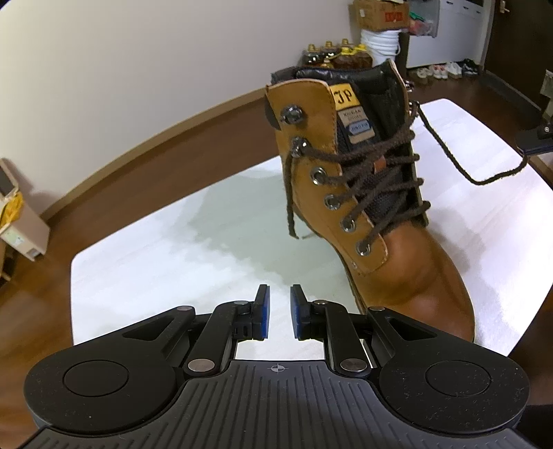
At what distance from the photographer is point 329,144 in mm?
164

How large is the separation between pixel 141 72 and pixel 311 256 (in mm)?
1615

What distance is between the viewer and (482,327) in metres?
0.193

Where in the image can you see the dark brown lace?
[397, 187]

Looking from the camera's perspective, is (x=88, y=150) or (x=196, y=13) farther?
(x=88, y=150)

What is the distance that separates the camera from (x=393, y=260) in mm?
181

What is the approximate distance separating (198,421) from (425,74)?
2.580 meters

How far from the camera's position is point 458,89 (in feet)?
5.643

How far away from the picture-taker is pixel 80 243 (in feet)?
4.009

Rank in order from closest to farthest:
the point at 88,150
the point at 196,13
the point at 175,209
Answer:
1. the point at 175,209
2. the point at 196,13
3. the point at 88,150

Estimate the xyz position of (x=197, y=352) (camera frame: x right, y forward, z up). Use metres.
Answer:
(-0.023, 0.065, -0.036)

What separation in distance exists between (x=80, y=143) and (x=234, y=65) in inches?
46.47

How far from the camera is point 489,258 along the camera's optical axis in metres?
0.237

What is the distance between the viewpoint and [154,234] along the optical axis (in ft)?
1.087

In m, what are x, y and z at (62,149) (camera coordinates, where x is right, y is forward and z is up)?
(-1.438, 1.240, 0.507)

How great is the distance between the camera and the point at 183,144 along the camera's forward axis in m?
1.565

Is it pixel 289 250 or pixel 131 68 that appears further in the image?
pixel 131 68

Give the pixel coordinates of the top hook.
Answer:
(292, 114)

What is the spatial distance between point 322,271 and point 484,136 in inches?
16.26
